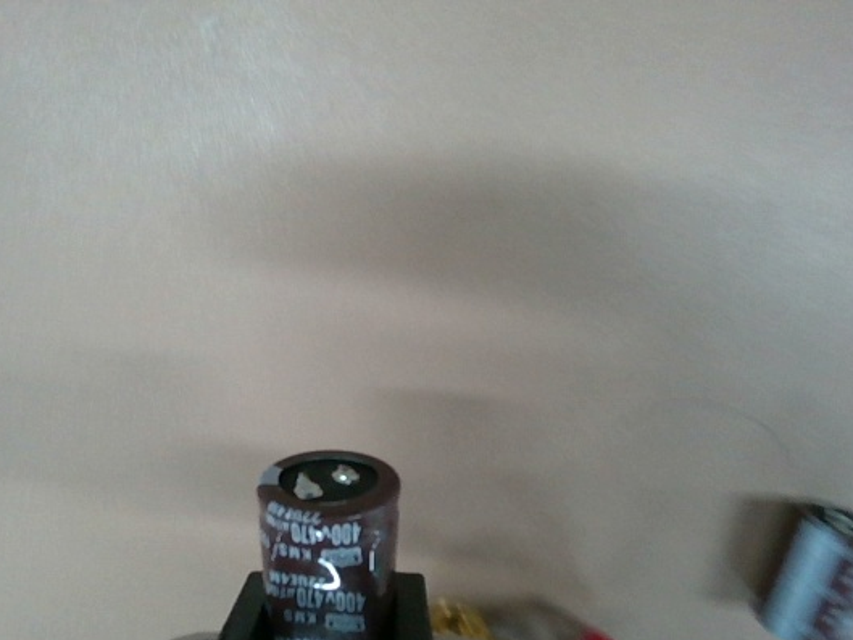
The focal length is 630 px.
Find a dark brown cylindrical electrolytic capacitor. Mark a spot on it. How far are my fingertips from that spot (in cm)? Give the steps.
Where the fingertips would meet: at (333, 630), depth ≈ 16.4 cm
Dark brown cylindrical electrolytic capacitor: at (329, 519), depth ≈ 12.1 cm
Ahead = object depth - fingertip depth = 12.1 - 16.4 = -4.3 cm
Right of the fingertips ≈ 0.2 cm
Down from the fingertips ≈ -3.8 cm
Total distance = √(ahead² + right² + down²) = √((-4.3)² + 0.2² + (-3.8)²) = 5.7 cm
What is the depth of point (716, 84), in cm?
18.4
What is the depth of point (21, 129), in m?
0.191
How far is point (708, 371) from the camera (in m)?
0.213
